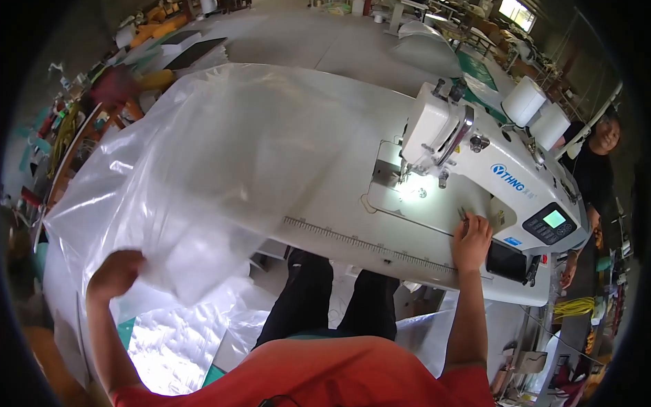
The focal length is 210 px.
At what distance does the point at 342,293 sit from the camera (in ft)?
3.188

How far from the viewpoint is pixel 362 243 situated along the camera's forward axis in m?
0.374

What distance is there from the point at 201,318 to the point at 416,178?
1.110 metres

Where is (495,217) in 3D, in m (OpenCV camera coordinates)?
(0.391, 0.027, 0.370)

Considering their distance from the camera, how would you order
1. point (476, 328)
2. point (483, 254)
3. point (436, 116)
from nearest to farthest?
point (436, 116)
point (476, 328)
point (483, 254)

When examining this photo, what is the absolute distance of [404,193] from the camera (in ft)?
1.372

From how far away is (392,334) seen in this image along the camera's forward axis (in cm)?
46.3

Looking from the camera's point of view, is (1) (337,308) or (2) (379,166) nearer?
(2) (379,166)

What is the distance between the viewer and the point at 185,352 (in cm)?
69.6

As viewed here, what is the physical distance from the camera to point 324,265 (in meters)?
0.567

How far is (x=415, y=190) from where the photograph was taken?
0.423m

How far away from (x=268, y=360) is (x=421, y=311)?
2.977 feet

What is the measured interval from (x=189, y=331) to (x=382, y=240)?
1.055 m

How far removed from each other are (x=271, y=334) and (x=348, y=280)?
1.887 feet

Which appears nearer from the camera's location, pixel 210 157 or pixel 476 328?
pixel 476 328

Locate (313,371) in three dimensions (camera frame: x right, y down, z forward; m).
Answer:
(-0.014, 0.205, 0.199)

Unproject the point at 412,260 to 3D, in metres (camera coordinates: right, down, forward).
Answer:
(0.165, 0.105, 0.367)

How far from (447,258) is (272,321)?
17.51 inches

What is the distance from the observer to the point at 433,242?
37.9cm

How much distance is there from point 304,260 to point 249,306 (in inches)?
20.92

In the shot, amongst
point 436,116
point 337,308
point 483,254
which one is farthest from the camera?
point 337,308

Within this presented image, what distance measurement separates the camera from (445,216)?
402 mm
